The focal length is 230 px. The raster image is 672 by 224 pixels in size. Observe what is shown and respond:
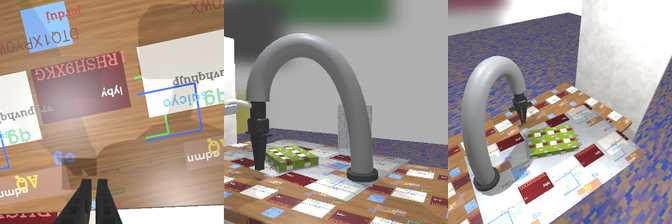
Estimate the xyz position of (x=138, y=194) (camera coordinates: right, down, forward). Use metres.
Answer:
(0.022, 0.070, 0.194)

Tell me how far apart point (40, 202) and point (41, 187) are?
0.014 m

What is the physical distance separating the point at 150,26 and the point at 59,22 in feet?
0.233

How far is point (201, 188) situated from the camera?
19.3 centimetres

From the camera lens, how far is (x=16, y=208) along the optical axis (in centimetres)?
19.5

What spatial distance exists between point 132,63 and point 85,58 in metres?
0.037

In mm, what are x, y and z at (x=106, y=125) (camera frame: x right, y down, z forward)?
(-4, 11, 187)

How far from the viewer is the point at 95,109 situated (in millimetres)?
185

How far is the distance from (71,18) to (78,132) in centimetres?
8.9

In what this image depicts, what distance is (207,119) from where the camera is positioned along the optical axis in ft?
0.611

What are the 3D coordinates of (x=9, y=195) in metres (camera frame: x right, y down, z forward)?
(-0.088, 0.071, 0.194)

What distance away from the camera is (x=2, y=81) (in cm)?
18.2

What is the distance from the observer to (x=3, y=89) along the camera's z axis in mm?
183

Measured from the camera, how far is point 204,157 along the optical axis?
0.190m

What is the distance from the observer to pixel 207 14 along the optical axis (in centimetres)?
17.7

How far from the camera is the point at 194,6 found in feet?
0.578
